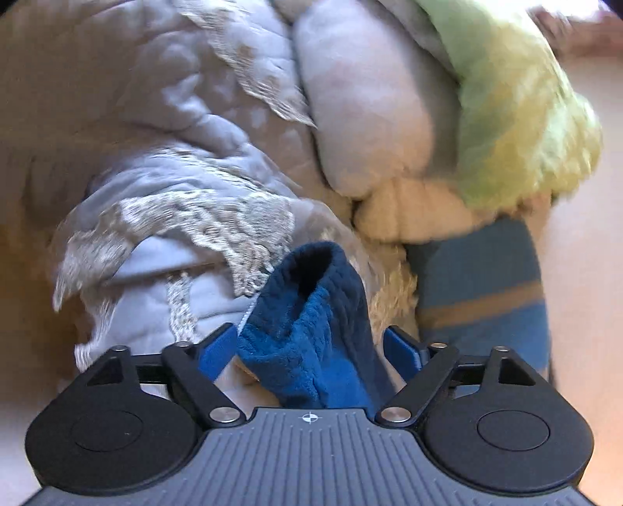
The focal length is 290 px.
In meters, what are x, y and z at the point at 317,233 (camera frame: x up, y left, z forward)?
(0.029, -0.007, 0.260)

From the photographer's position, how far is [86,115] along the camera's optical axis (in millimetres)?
161

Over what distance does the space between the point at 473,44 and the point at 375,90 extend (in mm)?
136

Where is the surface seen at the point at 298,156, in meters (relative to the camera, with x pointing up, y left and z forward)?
(0.133, 0.015, 0.335)

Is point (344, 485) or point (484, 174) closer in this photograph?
point (344, 485)

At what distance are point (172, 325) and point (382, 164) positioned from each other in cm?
28.1

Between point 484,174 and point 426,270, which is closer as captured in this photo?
point 484,174

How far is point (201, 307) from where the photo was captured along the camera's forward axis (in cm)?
18.2

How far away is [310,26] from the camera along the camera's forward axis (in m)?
0.329

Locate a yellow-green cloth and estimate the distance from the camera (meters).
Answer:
(518,116), 0.207 meters

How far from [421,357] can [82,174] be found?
280 mm

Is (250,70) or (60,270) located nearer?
(60,270)

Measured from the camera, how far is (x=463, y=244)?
1.786ft

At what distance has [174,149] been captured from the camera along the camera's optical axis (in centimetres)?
21.1

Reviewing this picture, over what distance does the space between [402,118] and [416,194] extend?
0.436 feet

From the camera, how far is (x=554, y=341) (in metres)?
0.707

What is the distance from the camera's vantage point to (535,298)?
0.515m

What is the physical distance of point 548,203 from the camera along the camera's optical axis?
1.637 feet
